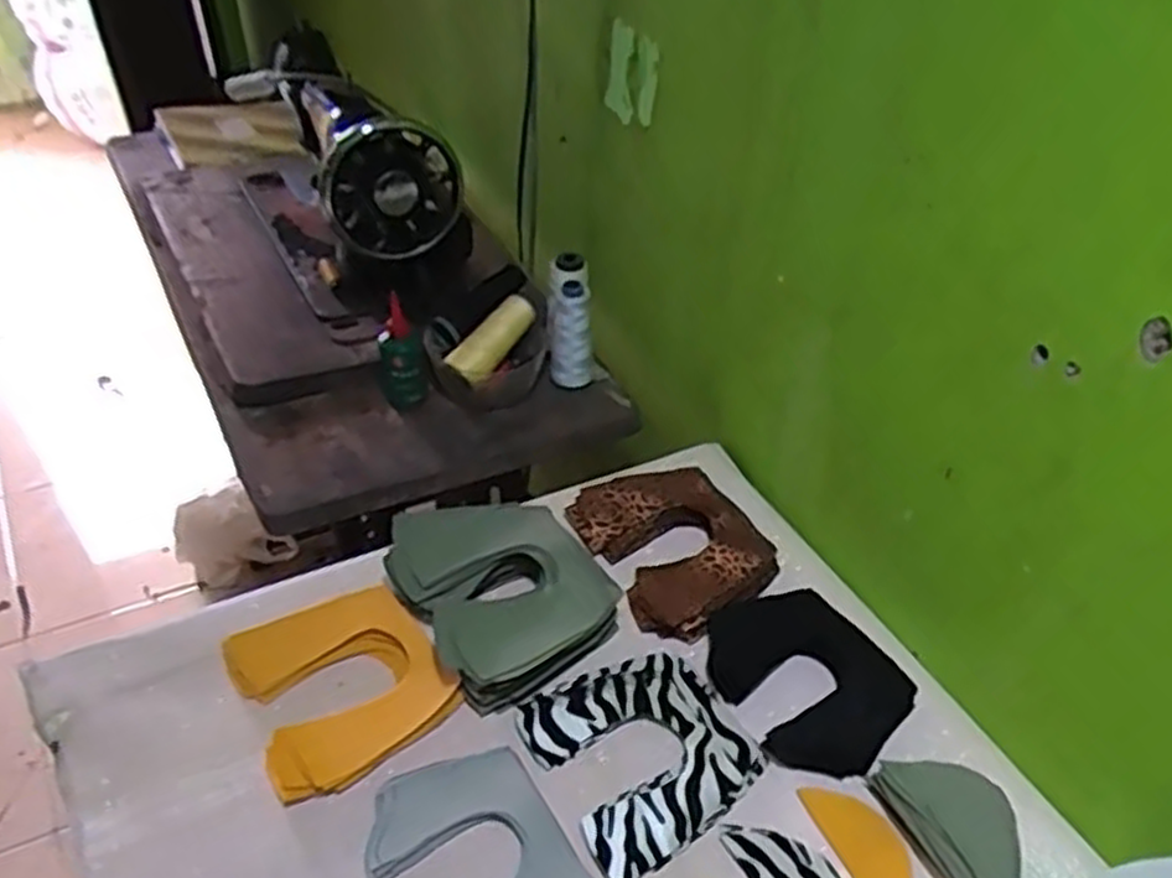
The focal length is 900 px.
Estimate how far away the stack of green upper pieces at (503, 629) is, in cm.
72.8
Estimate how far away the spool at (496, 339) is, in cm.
93.6
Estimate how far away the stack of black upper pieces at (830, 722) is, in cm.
72.2
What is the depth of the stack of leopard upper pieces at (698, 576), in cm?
80.7
